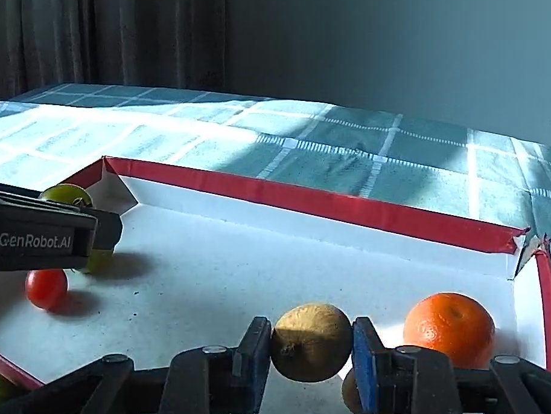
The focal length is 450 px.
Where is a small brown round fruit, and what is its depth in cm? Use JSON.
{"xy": [313, 334], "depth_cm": 13.1}
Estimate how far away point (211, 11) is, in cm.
121.5
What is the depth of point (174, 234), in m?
0.296
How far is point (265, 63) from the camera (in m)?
1.238
